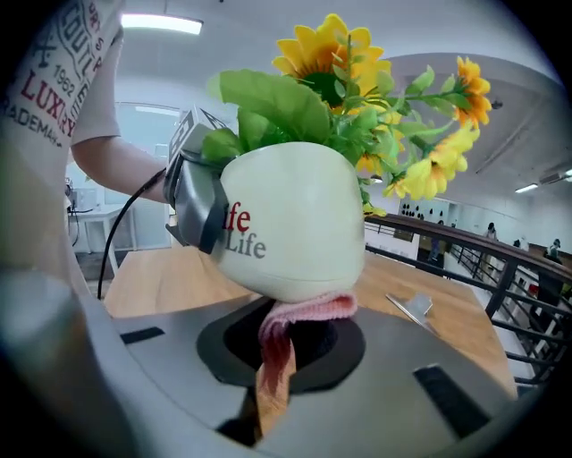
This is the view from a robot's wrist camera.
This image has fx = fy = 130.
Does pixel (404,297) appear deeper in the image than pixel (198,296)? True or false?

True

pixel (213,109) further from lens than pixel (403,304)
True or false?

True

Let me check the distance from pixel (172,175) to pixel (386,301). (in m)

Best guess: 0.494m.

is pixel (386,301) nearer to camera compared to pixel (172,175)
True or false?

False

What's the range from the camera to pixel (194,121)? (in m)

About 0.088m.

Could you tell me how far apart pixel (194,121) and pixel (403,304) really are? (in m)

Around 0.534m.

